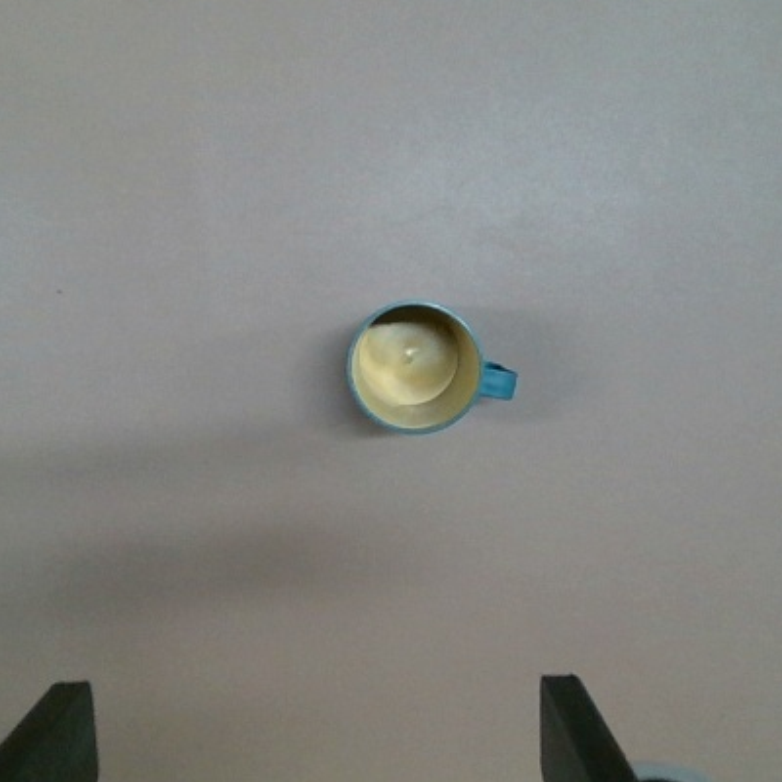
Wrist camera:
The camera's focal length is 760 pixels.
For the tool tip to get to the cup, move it 48 millimeters to the right, 44 millimeters up and 399 millimeters forward.
